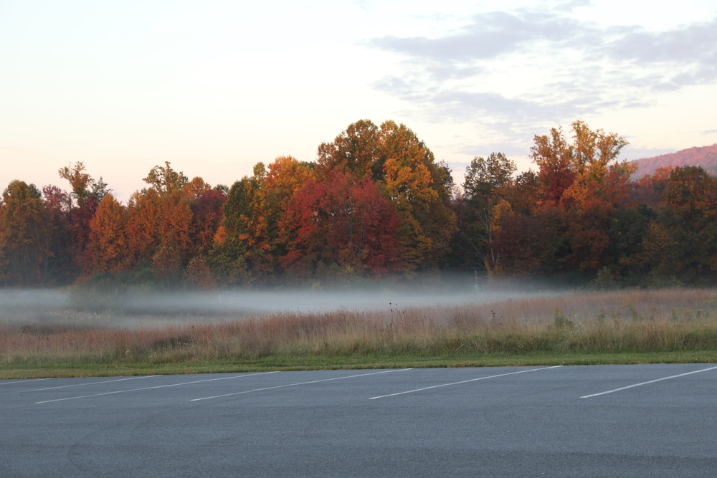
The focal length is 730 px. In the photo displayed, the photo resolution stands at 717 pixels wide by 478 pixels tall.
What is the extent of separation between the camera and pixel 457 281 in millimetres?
76438

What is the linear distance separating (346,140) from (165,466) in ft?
238

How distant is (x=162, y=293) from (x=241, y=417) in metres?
63.5

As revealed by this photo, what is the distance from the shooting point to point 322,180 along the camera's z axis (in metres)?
78.1

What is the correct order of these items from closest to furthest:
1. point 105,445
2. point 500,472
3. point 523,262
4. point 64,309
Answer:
point 500,472 < point 105,445 < point 64,309 < point 523,262

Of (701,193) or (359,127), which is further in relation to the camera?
(359,127)

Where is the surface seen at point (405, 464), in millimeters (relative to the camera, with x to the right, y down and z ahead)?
(515, 2467, 8031)

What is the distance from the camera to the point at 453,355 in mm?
21156

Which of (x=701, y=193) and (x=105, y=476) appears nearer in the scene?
(x=105, y=476)

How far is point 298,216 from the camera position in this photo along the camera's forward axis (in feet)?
251

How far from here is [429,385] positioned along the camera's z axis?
14.6 m

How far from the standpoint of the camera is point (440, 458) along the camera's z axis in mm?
8172

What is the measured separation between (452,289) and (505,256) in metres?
6.19

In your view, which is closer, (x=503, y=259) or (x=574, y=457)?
(x=574, y=457)

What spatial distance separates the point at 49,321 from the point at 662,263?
4893 cm

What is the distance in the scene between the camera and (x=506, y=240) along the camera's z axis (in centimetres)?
7012

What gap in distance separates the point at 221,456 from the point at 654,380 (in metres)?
8.44

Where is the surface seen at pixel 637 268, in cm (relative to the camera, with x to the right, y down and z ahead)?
(2612, 275, 6856)

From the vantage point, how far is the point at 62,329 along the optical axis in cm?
3978

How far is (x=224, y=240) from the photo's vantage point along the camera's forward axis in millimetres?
76188

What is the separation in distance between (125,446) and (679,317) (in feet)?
59.5

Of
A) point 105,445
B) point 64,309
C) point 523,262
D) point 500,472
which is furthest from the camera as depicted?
point 523,262

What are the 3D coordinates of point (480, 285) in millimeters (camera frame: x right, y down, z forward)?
(12216, 4685, 73688)
